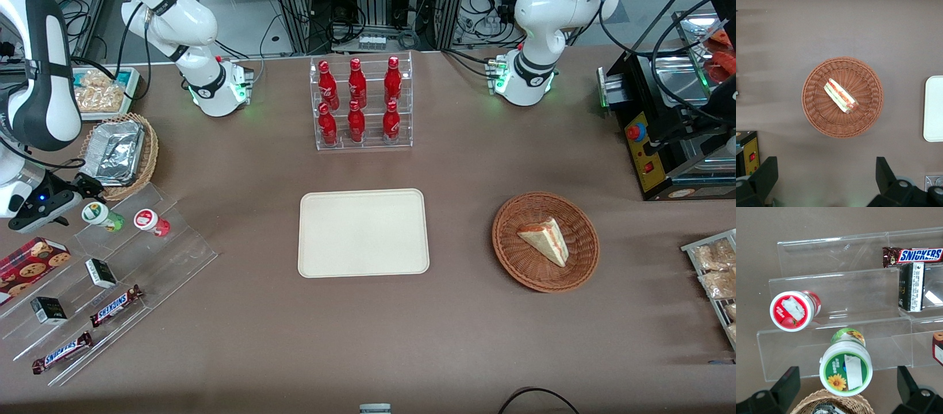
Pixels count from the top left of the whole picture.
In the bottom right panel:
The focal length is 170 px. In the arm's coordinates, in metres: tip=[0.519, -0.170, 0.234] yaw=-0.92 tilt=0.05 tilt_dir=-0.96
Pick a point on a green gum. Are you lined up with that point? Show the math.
Green gum: at (846, 368)
Where the gripper would land: (849, 362)
Error right in the picture ≈ -0.003 m
Error up in the picture ≈ -0.006 m
Picture right, in the arm's axes = (cos(yaw), sin(yaw)) = (cos(-0.92), sin(-0.92)) = (0.606, -0.796)
Picture up, in the arm's axes = (-sin(yaw), cos(yaw)) = (0.796, 0.606)
Move = error right * picture right + error up * picture up = -0.003 * (0.606, -0.796) + (-0.006) * (0.796, 0.606) = (-0.007, -0.001) m
Goal = tip + move = (0.519, -0.170) + (-0.007, -0.001) = (0.512, -0.171) m
Length of the move = sqrt((-0.007)^2 + (-0.001)^2) = 0.007 m
Lined up (within 0.02 m)? 0.007 < 0.02, so yes
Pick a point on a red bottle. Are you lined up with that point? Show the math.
Red bottle: at (793, 309)
Where the gripper would land: (849, 362)
Error right in the picture ≈ -0.073 m
Error up in the picture ≈ 0.048 m
Picture right, in the arm's axes = (cos(yaw), sin(yaw)) = (cos(-0.92), sin(-0.92)) = (0.606, -0.796)
Picture up, in the arm's axes = (-sin(yaw), cos(yaw)) = (0.796, 0.606)
Move = error right * picture right + error up * picture up = -0.073 * (0.606, -0.796) + 0.048 * (0.796, 0.606) = (-0.006, 0.087) m
Goal = tip + move = (0.519, -0.170) + (-0.006, 0.087) = (0.513, -0.083) m
Length of the move = sqrt((-0.006)^2 + 0.087^2) = 0.087 m
Lined up (within 0.02 m)? 0.087 >= 0.02, so no
